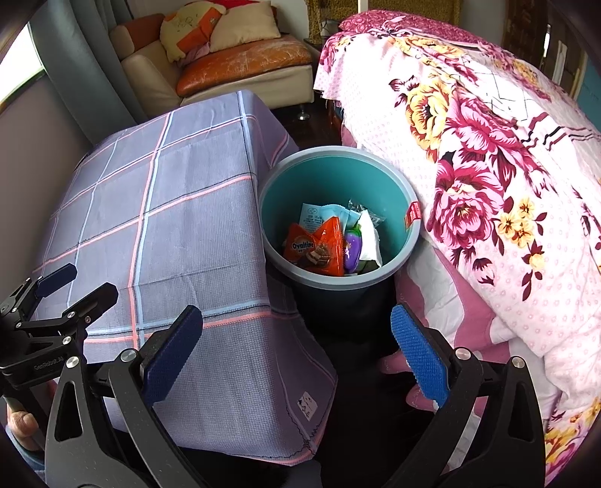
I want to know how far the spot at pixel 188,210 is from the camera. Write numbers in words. twenty-six centimetres
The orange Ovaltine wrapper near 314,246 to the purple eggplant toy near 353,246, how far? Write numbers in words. six centimetres
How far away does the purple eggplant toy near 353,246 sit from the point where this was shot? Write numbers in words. thirty-two centimetres
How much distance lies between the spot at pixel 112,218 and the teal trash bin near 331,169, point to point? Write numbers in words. thirty-eight centimetres
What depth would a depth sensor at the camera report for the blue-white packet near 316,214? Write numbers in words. thirty-seven centimetres
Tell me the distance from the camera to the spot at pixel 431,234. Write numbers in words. twenty-six centimetres
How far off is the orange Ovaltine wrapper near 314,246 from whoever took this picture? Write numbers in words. thirty-three centimetres
